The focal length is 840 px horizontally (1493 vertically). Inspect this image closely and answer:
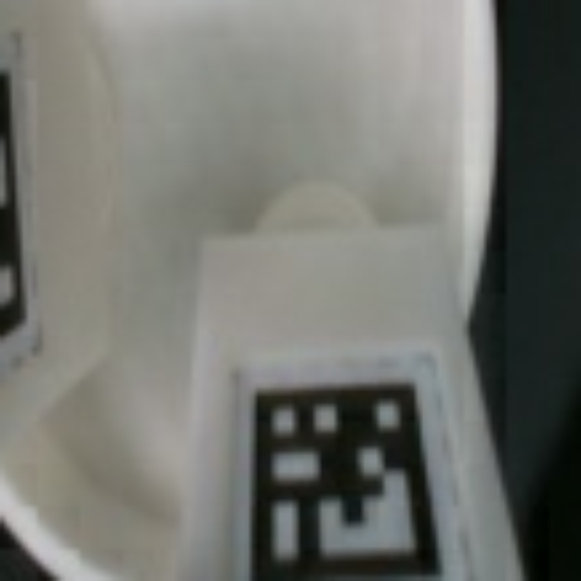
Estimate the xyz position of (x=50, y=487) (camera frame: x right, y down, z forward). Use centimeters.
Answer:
(-4.6, 2.1, 16.4)

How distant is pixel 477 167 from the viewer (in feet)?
0.497

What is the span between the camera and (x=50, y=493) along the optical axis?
0.537 ft

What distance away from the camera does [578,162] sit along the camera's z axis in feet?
0.560

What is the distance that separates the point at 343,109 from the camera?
169 mm

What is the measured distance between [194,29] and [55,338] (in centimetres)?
4.6

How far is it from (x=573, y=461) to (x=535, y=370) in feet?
0.045

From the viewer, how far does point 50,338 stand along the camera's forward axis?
14.3 centimetres

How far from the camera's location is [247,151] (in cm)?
17.0

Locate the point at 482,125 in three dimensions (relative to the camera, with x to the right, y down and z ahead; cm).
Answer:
(3.5, -1.7, 15.1)

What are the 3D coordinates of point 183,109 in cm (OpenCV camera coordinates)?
(-2.2, -2.1, 17.0)

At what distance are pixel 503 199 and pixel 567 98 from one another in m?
0.017

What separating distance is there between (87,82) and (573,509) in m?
0.111

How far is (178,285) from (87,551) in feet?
0.112

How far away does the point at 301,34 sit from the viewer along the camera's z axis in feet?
0.550

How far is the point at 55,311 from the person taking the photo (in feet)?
0.476

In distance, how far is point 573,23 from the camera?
0.551 feet
